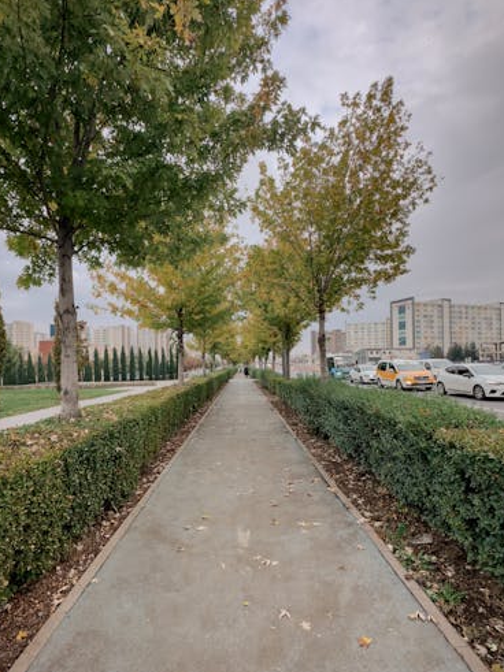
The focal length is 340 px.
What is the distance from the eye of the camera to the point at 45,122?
421cm

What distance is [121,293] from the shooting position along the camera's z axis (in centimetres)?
1194

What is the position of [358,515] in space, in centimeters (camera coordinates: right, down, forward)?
(139, 238, 439)

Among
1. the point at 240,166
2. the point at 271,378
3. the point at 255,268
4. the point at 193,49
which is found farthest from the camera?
the point at 271,378

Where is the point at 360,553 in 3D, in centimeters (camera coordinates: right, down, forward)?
(115, 234, 354)

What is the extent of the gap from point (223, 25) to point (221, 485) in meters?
6.46

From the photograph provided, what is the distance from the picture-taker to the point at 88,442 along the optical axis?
395 centimetres

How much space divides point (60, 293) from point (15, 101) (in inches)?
95.9

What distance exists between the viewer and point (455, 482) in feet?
10.8

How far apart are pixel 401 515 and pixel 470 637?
1.94 m

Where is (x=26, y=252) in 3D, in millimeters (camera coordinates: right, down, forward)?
(-3937, -1417, 5985)

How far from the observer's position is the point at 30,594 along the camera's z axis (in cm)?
283

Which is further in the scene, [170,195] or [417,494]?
[170,195]

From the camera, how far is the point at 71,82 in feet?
13.5

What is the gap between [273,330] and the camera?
20.0 meters

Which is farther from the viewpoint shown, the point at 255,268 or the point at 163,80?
the point at 255,268

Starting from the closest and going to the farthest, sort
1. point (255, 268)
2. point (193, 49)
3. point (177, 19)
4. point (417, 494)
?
point (177, 19) < point (417, 494) < point (193, 49) < point (255, 268)

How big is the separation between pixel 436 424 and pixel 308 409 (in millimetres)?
5624

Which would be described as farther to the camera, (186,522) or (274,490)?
(274,490)

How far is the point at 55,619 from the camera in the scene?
8.30 feet

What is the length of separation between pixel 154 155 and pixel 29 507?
4.40m

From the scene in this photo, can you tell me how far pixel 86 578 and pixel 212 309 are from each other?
11.4 metres

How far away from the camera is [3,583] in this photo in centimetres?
245
